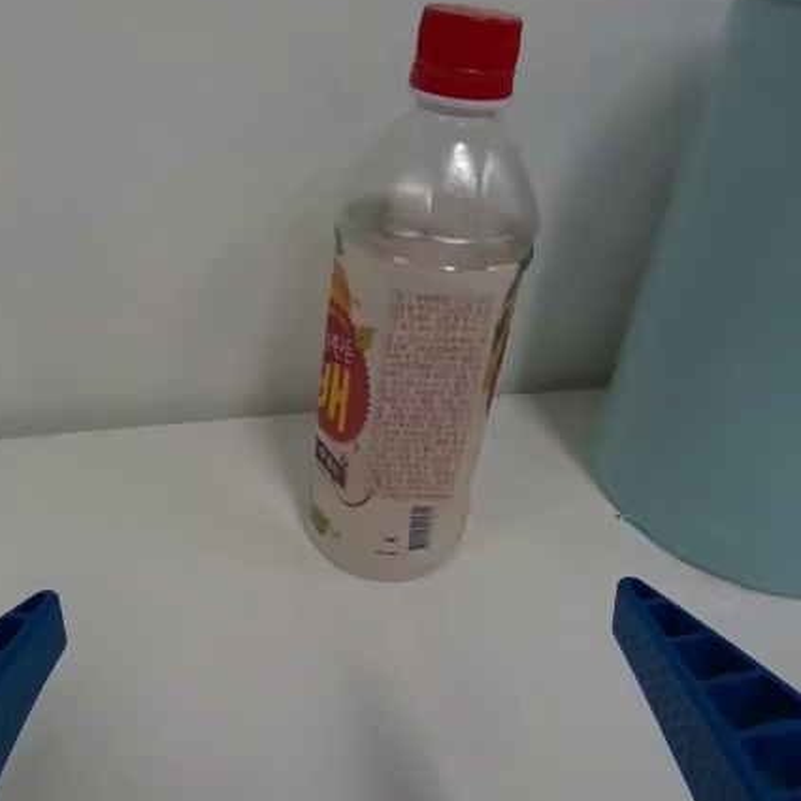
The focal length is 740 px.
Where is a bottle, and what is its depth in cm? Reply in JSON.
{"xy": [415, 302], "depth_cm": 23.4}
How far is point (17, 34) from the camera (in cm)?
27.4
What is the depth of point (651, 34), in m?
0.33
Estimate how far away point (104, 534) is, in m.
0.31
